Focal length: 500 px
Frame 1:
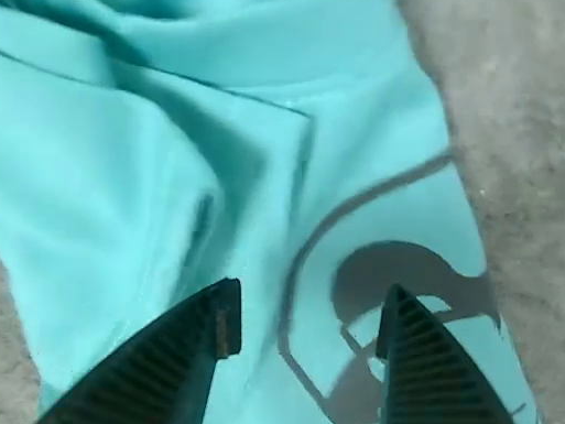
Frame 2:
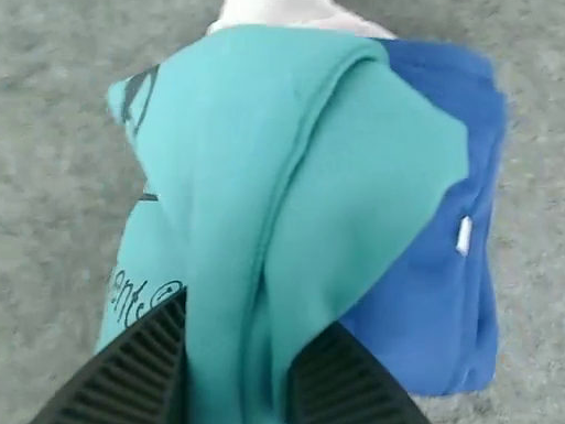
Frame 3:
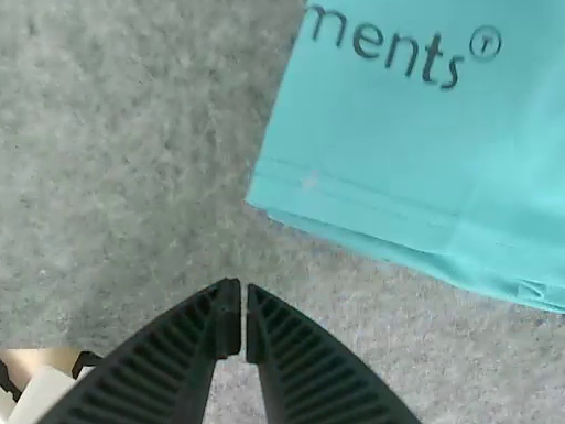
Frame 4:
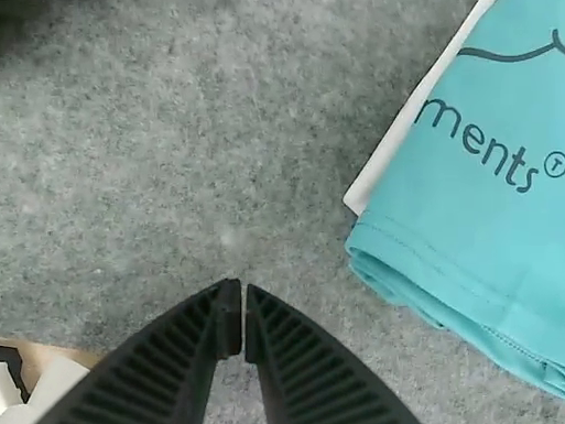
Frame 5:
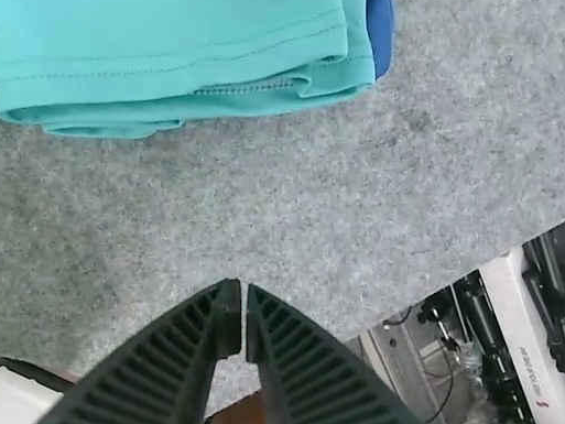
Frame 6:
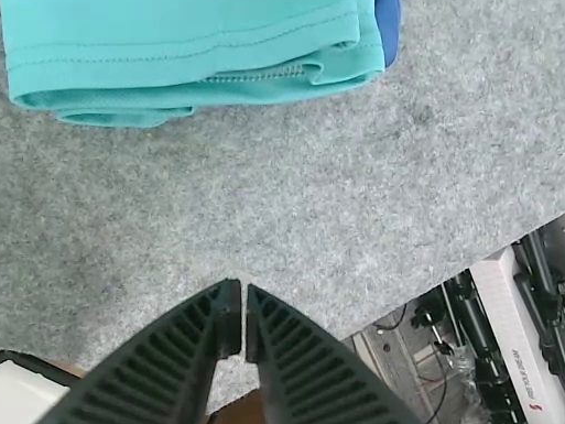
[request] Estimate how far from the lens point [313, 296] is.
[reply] 29.5 cm
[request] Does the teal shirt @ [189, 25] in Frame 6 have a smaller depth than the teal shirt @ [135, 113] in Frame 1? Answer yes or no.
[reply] no
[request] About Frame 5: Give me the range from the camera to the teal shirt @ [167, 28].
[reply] 19.4 cm
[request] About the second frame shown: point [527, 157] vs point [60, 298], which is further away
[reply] point [527, 157]
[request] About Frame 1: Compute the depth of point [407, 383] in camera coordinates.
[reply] 9.4 cm
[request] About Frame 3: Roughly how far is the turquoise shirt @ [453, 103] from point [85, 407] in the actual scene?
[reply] 16.0 cm
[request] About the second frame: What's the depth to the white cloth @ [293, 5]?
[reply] 25.4 cm
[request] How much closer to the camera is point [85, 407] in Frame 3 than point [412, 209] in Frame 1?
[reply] 6.0 cm
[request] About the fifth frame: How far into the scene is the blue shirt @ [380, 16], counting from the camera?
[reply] 21.7 cm
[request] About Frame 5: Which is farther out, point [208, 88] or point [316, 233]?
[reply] point [316, 233]
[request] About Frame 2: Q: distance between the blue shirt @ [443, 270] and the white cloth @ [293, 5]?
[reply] 15.1 cm
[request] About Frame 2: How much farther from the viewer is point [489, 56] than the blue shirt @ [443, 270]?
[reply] 8.1 cm
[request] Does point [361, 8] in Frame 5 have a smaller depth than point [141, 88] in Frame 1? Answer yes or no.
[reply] no
